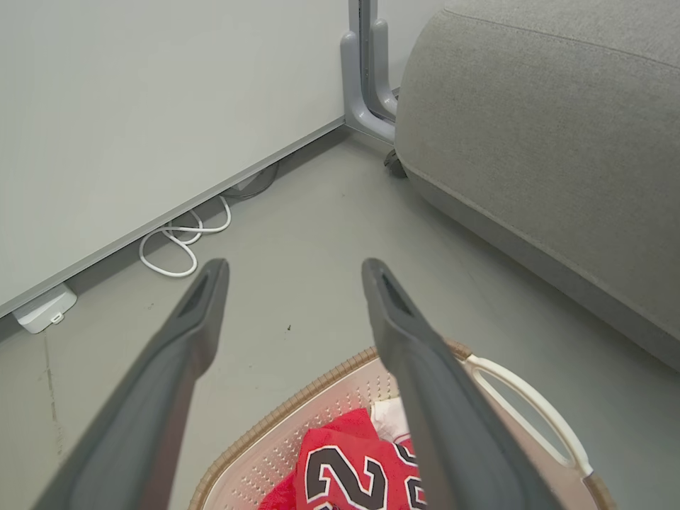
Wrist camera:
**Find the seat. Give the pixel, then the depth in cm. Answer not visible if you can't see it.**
x=575, y=141, 35.2 centimetres

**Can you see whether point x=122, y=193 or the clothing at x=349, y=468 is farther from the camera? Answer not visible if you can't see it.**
Looks like point x=122, y=193.

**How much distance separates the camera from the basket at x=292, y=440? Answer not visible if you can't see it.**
Around 34.6 centimetres.

